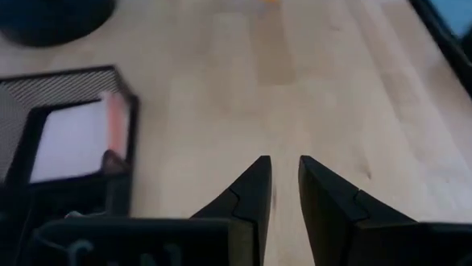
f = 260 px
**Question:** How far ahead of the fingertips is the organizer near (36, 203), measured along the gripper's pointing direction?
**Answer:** 2.9 inches.

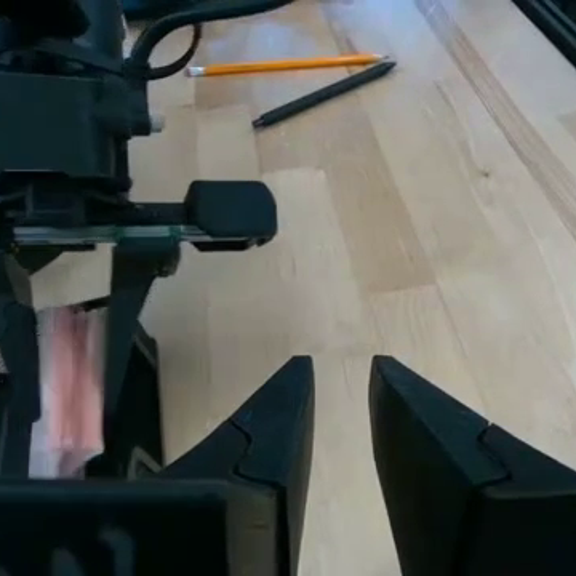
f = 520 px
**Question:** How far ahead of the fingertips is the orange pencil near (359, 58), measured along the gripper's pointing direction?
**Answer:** 16.4 inches.

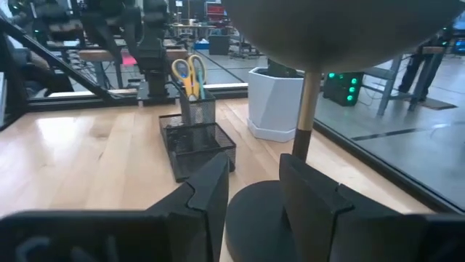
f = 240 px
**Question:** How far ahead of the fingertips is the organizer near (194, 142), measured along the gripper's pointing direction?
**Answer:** 12.3 inches.

